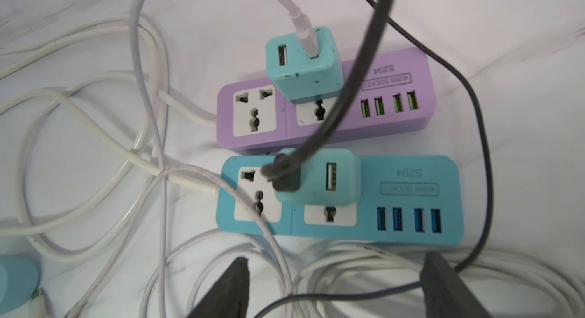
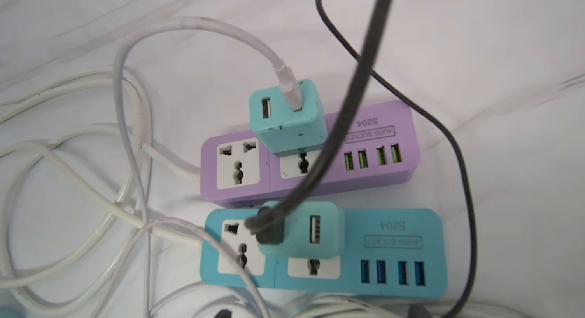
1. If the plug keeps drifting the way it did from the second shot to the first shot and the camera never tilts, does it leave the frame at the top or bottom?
top
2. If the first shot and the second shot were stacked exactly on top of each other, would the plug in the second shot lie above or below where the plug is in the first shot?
below
